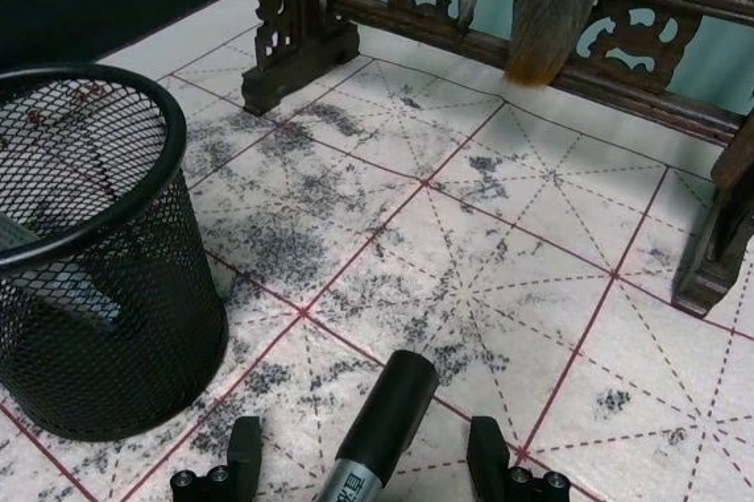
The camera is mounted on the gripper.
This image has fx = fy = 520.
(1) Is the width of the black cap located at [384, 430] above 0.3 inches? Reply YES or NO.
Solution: YES
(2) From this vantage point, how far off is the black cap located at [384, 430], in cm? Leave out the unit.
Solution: 17
